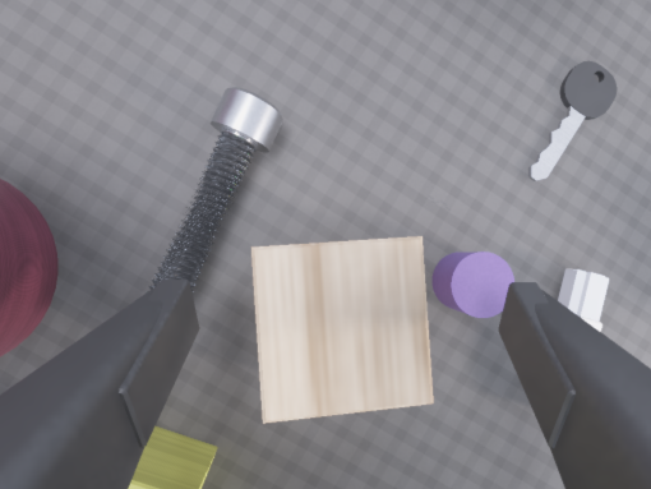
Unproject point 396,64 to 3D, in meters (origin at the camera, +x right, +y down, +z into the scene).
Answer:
(0.024, -0.061, 0.144)

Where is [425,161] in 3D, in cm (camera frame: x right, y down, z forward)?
(3.4, -2.8, 14.4)

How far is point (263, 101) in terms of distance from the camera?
124 mm

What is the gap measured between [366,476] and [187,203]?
0.350 feet

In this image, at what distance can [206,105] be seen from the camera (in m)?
0.141

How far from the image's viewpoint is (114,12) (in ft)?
0.459

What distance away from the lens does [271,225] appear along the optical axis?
14.1 cm

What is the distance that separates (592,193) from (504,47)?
6.0 centimetres

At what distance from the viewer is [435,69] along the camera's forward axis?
144mm

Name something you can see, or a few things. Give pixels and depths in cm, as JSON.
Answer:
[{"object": "block", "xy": [341, 327], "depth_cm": 10.0}, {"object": "bolt", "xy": [232, 152], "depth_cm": 12.7}, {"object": "cap", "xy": [472, 282], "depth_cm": 12.3}, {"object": "key", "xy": [580, 107], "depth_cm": 14.4}]

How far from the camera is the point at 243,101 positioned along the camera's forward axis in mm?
123

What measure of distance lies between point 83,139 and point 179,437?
9.6 cm

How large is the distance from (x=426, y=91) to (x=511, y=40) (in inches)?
1.42

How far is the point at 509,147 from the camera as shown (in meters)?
0.145

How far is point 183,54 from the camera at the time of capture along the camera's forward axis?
5.53 inches
